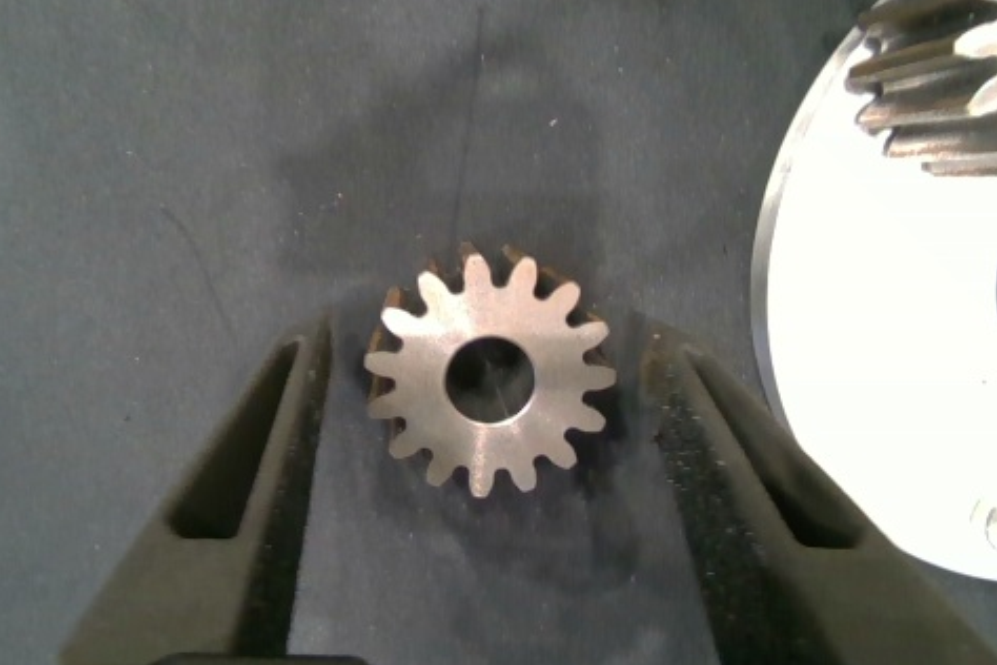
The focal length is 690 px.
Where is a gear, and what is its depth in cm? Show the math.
Location: (486, 377)
Edge pixels: (394, 434), (584, 313)
Size in the image = √((584 - 394)² + (434 - 313)²) = 225 px
True size ≈ 4.2 cm
Distance = focal length · true size / size in the image = 690 · 4.2 / 225 = 12.9 cm
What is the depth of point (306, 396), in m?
0.104
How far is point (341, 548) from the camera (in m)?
0.149
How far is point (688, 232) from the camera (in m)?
0.132
